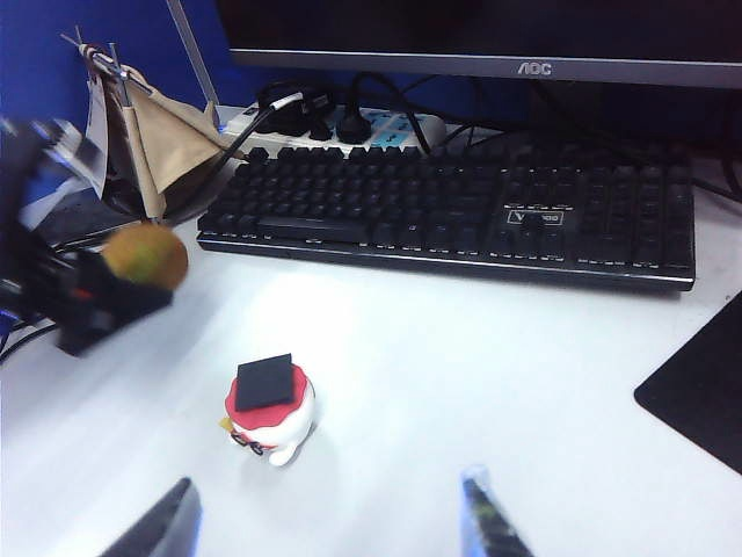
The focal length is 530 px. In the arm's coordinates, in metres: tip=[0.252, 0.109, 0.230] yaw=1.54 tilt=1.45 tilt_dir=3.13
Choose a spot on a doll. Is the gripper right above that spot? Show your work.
Doll: at (269, 409)
Spot straight below the gripper: below the picture
Gap right in the picture ≈ -0.089 m
Gap up in the picture ≈ 0.145 m
Picture right, in the arm's axes = (cos(yaw), sin(yaw)) = (cos(1.54), sin(1.54)) = (0.031, 1.000)
Picture up, in the arm's axes = (-sin(yaw), cos(yaw)) = (-1.000, 0.031)
Move = gap right * picture right + gap up * picture up = -0.089 * (0.031, 1.000) + 0.145 * (-1.000, 0.031) = (-0.148, -0.085) m
Target = tip + move = (0.252, 0.109) + (-0.148, -0.085) = (0.104, 0.024) m
Length of the move = sqrt((-0.148)^2 + (-0.085)^2) = 0.171 m
Lined up (within 0.02 m)? 0.171 >= 0.02, so no
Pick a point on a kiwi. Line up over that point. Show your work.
Kiwi: at (148, 257)
Spot straight below the gripper: below the picture
Gap right in the picture ≈ -0.169 m
Gap up in the picture ≈ 0.231 m
Picture right, in the arm's axes = (cos(yaw), sin(yaw)) = (cos(1.54), sin(1.54)) = (0.031, 1.000)
Picture up, in the arm's axes = (-sin(yaw), cos(yaw)) = (-1.000, 0.031)
Move = gap right * picture right + gap up * picture up = -0.169 * (0.031, 1.000) + 0.231 * (-1.000, 0.031) = (-0.236, -0.162) m
Target = tip + move = (0.252, 0.109) + (-0.236, -0.162) = (0.016, -0.053) m
Length of the move = sqrt((-0.236)^2 + (-0.162)^2) = 0.286 m
Lined up to begin with (within 0.02 m)? 0.286 >= 0.02, so no
